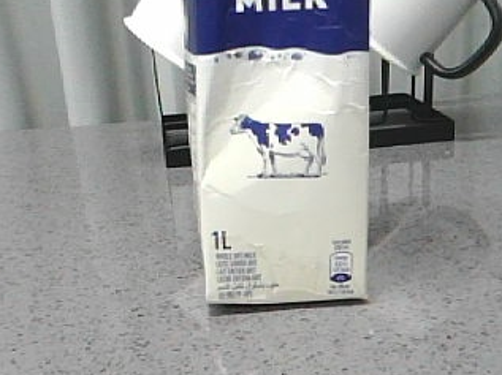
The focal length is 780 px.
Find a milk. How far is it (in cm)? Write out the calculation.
Pixel: (276, 7)
Opposite edges: (190, 121), (368, 121)
Span in the image = 368 − 190 = 178 px
Actual span ≈ 7.2 cm
Depth = focal length × actual span / span in the image = 780 × 7.2 / 178 = 31.6 cm
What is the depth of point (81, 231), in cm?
46.7
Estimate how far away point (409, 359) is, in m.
0.30
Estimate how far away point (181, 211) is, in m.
0.49
